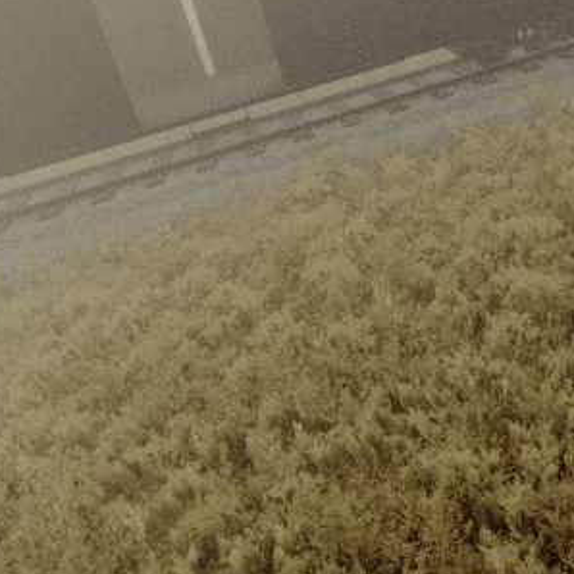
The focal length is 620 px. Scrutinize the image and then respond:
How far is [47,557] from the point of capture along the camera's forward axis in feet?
19.6

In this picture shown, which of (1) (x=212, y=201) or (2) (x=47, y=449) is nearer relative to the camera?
(2) (x=47, y=449)

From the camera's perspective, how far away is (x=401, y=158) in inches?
403

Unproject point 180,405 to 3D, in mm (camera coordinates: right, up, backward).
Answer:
(-1070, -1164, -7118)

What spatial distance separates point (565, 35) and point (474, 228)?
24.4 feet

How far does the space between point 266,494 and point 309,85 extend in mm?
7724

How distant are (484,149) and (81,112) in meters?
7.17

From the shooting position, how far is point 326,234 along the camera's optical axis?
905 centimetres

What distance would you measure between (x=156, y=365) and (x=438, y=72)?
10.0 meters

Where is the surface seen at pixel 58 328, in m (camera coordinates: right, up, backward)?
(-3.17, -0.47, -9.62)

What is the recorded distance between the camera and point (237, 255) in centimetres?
958

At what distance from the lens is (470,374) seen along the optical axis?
6023 mm

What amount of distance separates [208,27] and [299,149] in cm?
421

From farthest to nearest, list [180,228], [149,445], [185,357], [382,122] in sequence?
[382,122] → [180,228] → [185,357] → [149,445]

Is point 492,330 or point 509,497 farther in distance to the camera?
point 492,330

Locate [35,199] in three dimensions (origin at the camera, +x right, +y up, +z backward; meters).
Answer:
(-5.32, 2.00, -14.01)

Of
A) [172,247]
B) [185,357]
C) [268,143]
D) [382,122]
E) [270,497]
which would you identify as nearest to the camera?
[270,497]

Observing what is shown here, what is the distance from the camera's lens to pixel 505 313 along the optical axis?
6.52 metres

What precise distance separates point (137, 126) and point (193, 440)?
261 inches

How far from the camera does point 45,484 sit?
7072 millimetres

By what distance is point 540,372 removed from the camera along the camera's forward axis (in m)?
5.93

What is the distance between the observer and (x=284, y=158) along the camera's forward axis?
1205 centimetres
